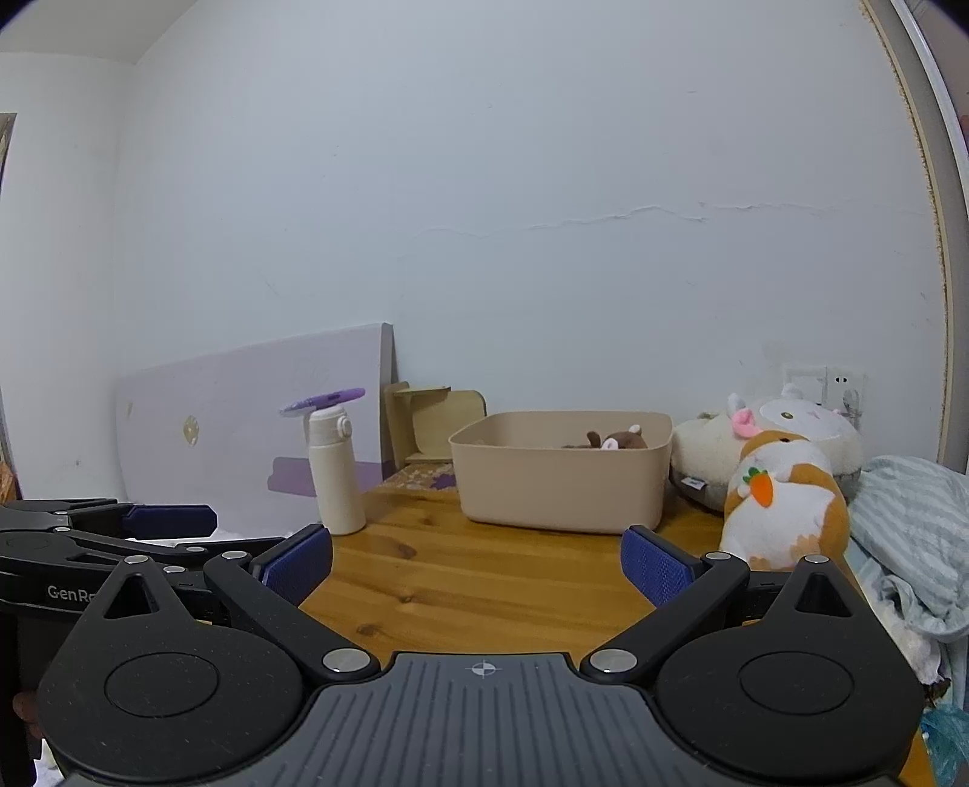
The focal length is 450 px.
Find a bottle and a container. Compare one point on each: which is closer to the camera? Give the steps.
Bottle: pixel (337, 471), depth ≈ 60.1 cm
Container: pixel (562, 479), depth ≈ 54.0 cm
Compare the depths: 54.0 < 60.1
Closer: container
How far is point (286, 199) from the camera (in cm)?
100.1
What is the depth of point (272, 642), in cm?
6.2
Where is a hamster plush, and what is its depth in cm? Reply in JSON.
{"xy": [788, 508], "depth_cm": 34.3}
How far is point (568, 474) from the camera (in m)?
0.54
